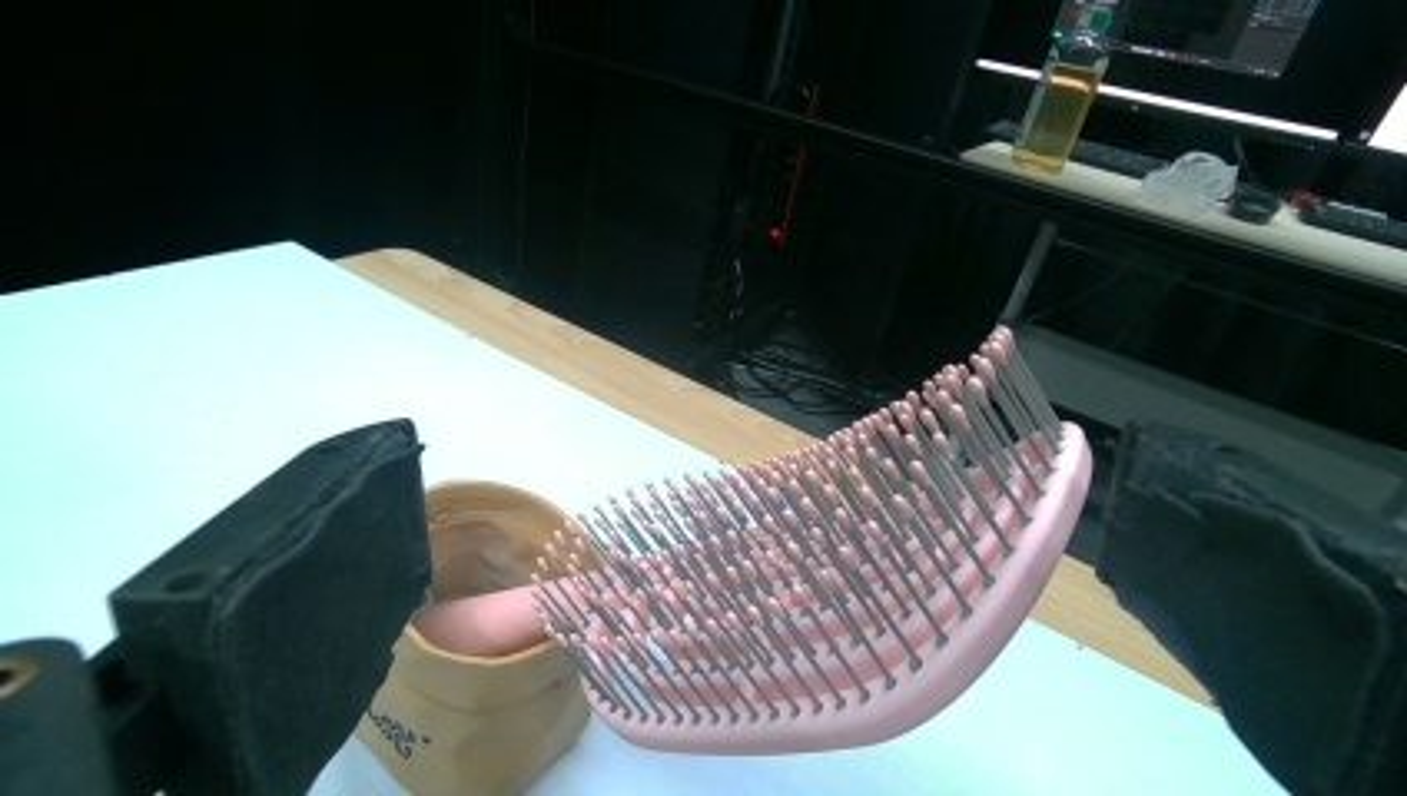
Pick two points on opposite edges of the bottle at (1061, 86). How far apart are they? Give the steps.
Real size ≈ 7.4 cm
Endpoints: (1044, 80), (1094, 97)
Size in the image = √((1094 - 1044)² + (97 - 80)²) = 53 px
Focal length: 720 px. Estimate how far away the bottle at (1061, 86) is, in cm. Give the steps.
Distance = focal length · real size / size in the image = 720 · 7.4 / 53 = 100.5 cm
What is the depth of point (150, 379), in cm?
37.9
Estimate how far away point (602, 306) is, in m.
1.58
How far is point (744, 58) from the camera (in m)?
1.37
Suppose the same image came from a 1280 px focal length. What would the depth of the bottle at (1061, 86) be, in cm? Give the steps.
Distance = focal length · real size / size in the image = 1280 · 7.4 / 53 = 178.7 cm
